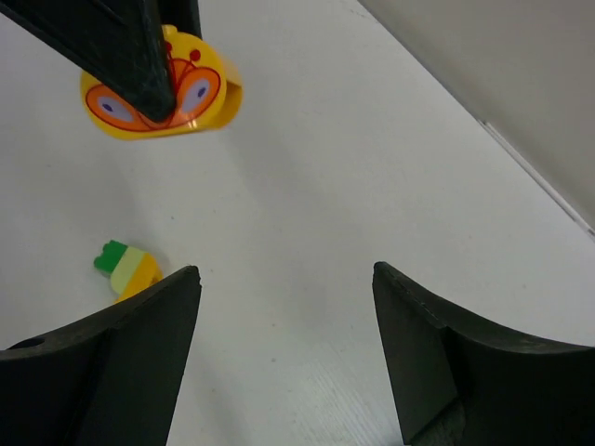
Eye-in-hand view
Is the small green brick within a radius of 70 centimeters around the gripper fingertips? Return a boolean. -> true
